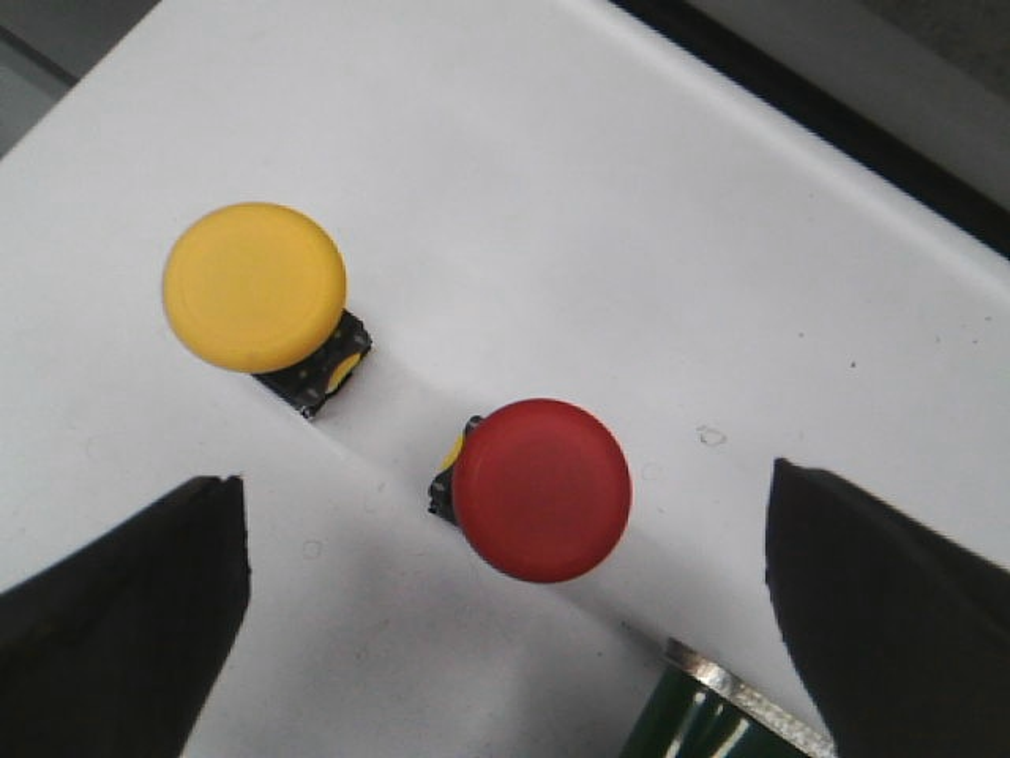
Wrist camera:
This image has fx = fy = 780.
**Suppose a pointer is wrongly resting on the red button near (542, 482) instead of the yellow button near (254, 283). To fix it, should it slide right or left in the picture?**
left

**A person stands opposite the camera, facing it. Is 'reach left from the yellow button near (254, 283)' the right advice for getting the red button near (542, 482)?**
yes

